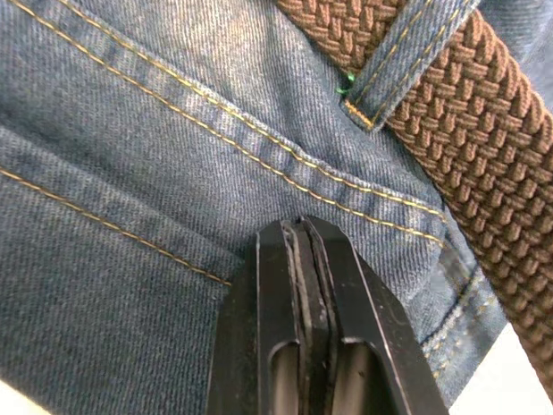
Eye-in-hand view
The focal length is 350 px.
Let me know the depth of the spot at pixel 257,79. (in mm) About 94 mm.
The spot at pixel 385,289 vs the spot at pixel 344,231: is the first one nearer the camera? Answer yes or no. Yes.
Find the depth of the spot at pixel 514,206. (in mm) About 91 mm.
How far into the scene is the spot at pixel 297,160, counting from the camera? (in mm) About 96 mm.
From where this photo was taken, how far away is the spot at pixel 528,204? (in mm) About 89 mm.
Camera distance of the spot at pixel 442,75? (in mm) About 87 mm.
